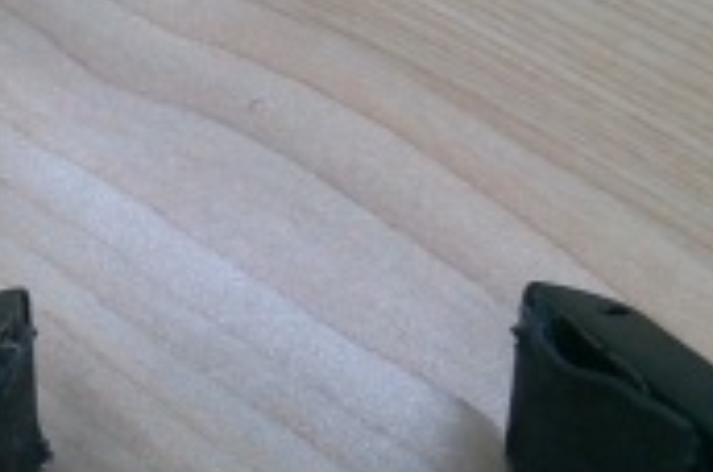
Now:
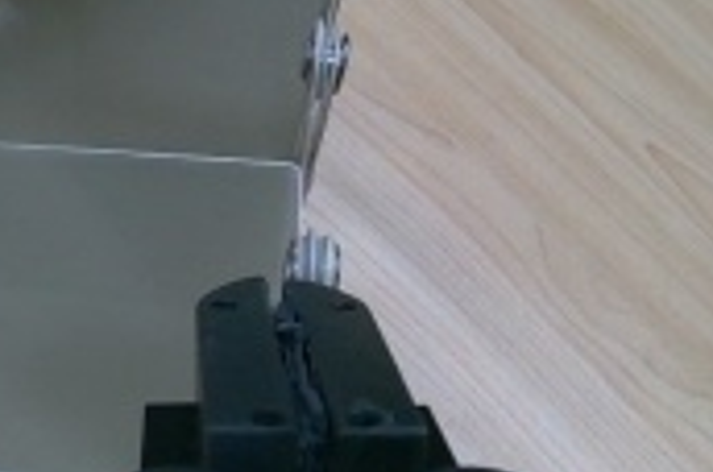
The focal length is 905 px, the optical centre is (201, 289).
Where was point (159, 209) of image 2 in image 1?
out of view
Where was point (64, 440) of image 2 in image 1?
out of view
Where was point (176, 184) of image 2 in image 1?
out of view
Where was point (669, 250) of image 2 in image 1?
out of view
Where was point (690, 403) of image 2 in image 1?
out of view
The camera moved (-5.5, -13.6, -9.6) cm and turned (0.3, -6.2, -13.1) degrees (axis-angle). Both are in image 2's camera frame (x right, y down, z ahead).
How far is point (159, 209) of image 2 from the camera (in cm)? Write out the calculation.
In image 1: out of view, so can't triangulate
Depth: about 12.1 cm
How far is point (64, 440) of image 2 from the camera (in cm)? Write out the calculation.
In image 1: out of view, so can't triangulate
Depth: about 18.4 cm
